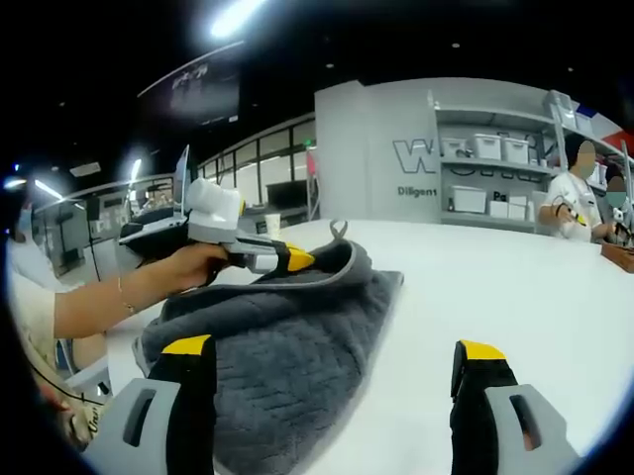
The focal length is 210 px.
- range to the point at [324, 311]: 255 millimeters
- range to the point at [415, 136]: 2252 millimeters
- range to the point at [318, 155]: 2823 millimeters
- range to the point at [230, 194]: 216 millimeters
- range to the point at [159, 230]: 483 millimeters
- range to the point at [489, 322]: 203 millimeters
